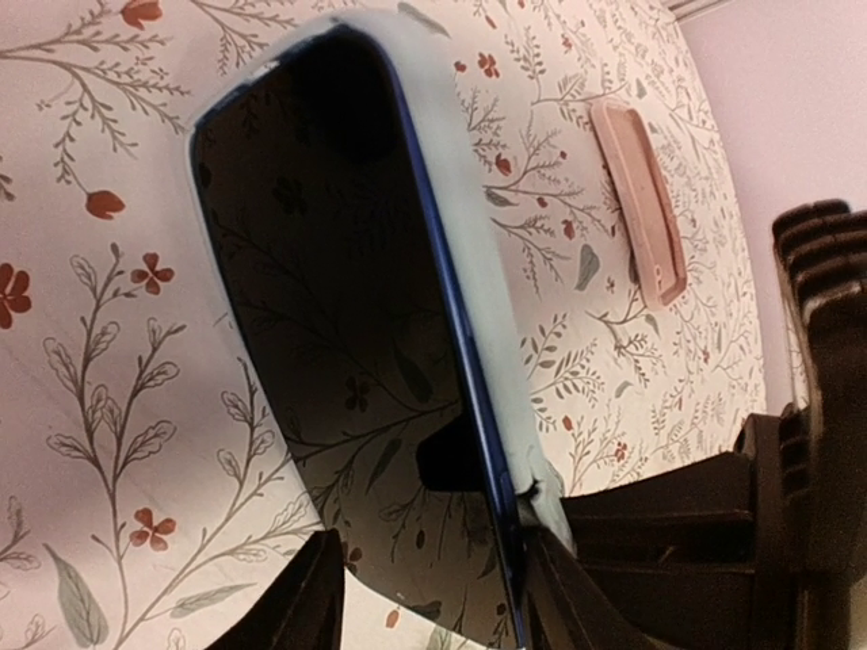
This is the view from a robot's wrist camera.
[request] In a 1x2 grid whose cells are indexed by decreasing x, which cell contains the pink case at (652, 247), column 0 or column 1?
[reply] column 0
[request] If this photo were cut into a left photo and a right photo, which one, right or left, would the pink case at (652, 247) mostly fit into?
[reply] right
